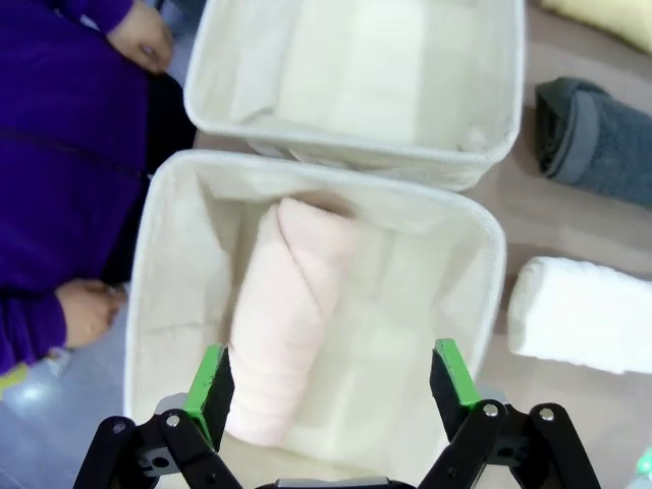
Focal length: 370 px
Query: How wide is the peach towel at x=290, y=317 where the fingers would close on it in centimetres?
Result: 7.5 cm
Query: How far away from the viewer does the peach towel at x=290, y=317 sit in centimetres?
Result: 26.8 cm
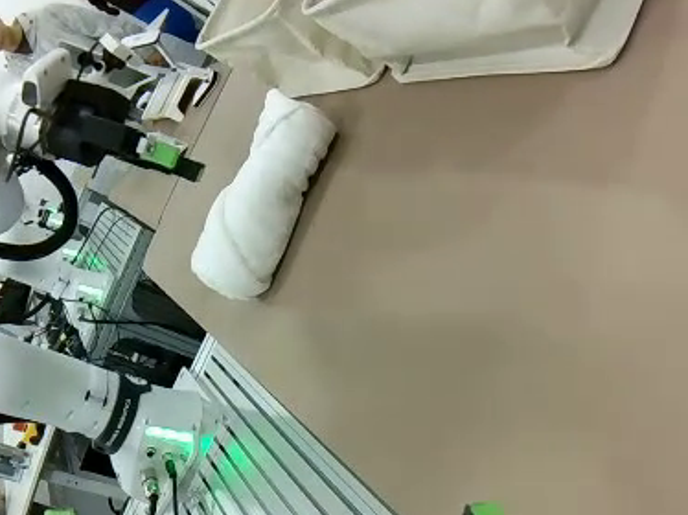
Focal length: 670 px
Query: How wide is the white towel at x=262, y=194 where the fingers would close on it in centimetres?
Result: 7.4 cm
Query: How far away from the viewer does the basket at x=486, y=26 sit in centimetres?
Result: 40.2 cm
